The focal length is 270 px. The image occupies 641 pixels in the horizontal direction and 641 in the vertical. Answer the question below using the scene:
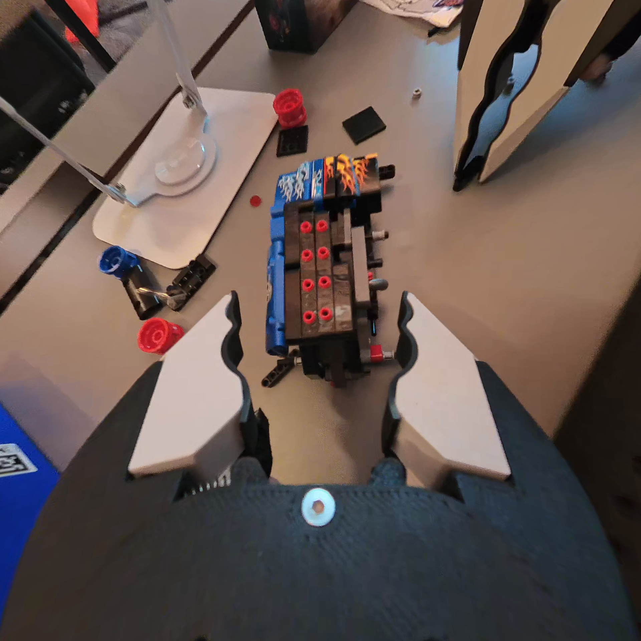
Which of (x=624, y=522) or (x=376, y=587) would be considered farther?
(x=624, y=522)

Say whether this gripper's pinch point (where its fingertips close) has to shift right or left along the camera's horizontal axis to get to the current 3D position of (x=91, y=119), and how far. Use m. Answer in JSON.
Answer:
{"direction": "left", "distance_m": 0.329}

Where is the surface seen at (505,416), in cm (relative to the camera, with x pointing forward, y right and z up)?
(7.0, 4.8, -2.5)

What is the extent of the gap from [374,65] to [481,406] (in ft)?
1.178

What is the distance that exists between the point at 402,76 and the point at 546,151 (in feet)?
0.515

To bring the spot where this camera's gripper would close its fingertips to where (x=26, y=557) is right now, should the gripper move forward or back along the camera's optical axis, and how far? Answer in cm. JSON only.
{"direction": "back", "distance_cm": 10.5}

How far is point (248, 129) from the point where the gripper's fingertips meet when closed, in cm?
25.7

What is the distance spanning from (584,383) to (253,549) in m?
0.210

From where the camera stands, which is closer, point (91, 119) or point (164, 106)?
point (164, 106)

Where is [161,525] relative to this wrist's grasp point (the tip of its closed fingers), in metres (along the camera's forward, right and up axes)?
(-0.105, -0.028, -0.051)

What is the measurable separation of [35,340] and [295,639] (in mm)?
395

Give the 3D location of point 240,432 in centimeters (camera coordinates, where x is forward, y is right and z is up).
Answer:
(7.1, -2.1, -3.0)

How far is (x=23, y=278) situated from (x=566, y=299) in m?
0.550

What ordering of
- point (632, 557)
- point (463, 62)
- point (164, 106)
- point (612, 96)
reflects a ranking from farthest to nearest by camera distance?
point (164, 106)
point (612, 96)
point (463, 62)
point (632, 557)

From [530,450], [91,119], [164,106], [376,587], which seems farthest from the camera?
[91,119]

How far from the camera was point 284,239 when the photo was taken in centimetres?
14.1

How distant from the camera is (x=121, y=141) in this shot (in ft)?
1.165

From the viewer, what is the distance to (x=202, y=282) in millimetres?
254

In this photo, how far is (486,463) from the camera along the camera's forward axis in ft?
0.197

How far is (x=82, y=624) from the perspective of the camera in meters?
0.037

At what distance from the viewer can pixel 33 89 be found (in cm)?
87.5

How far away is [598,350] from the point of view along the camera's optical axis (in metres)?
0.167

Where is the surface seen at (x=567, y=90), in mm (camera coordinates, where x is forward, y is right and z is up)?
(157, 145, 135)

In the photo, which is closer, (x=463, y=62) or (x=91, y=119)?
(x=463, y=62)

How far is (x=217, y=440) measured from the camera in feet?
0.213

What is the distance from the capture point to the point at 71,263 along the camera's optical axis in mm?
310

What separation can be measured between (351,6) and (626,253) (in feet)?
1.269
